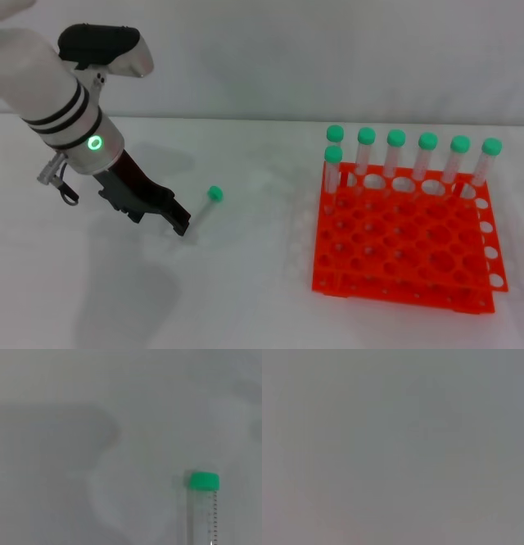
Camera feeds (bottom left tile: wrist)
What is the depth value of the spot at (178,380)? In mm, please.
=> Around 270mm.
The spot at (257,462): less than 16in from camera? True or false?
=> True.
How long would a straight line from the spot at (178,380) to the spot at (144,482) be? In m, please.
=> Around 0.094m.
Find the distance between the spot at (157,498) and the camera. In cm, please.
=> Around 23.7cm.
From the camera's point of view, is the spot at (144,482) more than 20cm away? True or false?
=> True.
